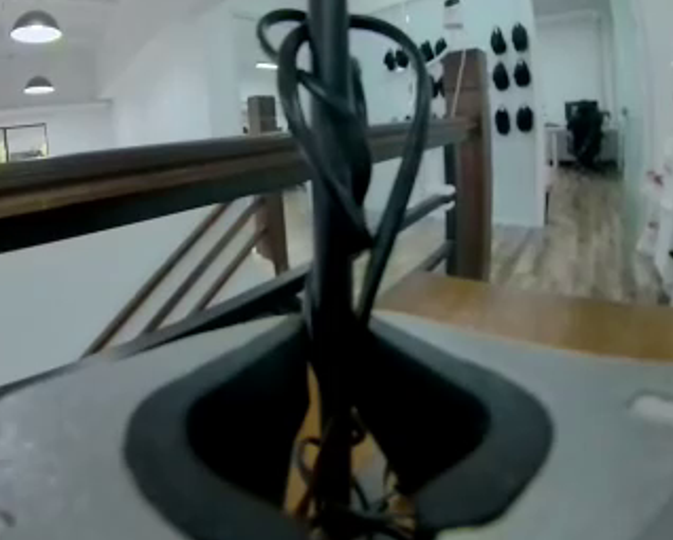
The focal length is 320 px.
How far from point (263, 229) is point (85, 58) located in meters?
5.737

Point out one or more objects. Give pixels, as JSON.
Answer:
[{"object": "cable", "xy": [288, 79]}]

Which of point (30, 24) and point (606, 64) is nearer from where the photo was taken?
point (30, 24)

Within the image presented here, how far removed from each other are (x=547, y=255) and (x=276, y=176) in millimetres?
2748

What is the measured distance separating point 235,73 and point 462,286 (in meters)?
3.128

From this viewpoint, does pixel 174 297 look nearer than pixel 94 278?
No

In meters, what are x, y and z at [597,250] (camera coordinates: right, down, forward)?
(2.163, -0.010, 2.330)

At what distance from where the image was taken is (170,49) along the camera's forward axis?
2742 mm

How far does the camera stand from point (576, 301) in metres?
0.480

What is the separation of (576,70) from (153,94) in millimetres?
6995

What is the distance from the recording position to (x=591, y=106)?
4.294 m

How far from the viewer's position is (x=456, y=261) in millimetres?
1193

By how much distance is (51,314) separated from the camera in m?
1.360

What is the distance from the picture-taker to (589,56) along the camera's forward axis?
12.922 feet

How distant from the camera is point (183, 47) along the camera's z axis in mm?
2561

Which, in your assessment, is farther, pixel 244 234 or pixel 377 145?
pixel 244 234

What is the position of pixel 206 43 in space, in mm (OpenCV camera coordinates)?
(-1274, -2099, 2375)

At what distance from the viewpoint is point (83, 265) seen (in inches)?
56.91
